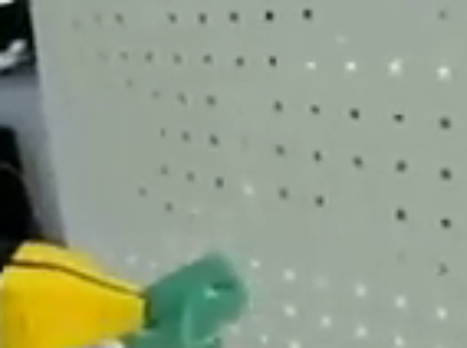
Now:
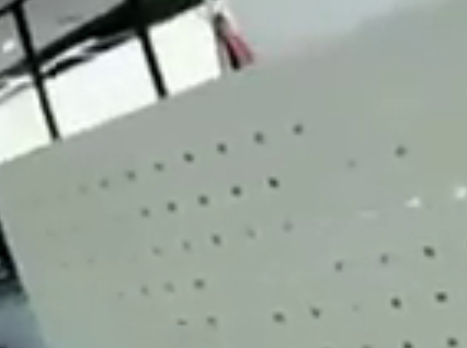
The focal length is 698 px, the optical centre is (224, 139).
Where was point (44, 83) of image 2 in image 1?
out of view
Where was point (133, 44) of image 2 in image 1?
out of view
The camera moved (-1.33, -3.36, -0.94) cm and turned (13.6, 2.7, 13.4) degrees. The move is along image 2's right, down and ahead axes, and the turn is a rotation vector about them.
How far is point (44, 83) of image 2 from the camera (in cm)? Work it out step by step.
In image 1: out of view, so can't triangulate
Depth by eye ≈ 484.5 cm
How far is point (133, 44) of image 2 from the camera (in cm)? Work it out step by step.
In image 1: out of view, so can't triangulate
Depth by eye ≈ 426.1 cm
